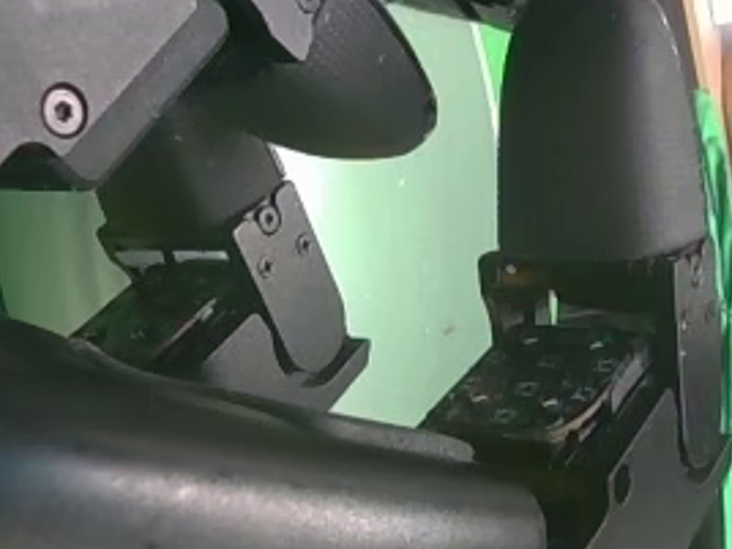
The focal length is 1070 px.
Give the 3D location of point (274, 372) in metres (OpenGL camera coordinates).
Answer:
(-0.010, -0.011, -0.129)

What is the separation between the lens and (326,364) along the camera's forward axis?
13.4cm

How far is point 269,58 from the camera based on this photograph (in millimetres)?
98

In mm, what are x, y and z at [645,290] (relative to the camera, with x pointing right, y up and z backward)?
(29, -2, -107)

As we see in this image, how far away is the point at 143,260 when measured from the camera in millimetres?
134

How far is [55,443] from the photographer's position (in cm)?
5.5

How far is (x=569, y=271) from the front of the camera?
0.112m

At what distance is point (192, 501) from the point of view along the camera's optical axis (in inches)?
2.30

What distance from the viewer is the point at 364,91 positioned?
0.357 ft

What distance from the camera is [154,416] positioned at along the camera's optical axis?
0.060 meters

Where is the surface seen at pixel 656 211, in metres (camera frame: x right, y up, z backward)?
(0.029, 0.006, -0.105)

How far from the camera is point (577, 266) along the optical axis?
11.1 centimetres
